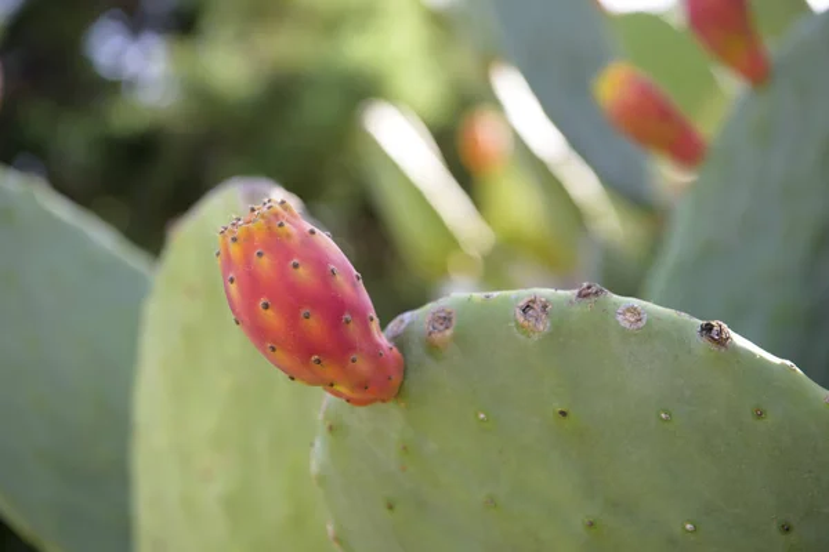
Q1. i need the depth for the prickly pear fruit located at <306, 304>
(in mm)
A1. 452 mm

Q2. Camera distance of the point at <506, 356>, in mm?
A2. 473 mm

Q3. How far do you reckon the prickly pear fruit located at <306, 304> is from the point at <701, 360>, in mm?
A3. 129 mm

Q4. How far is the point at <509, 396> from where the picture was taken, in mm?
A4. 474 mm

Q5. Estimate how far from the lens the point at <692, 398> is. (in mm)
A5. 462 mm

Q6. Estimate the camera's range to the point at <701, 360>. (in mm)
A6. 462 mm

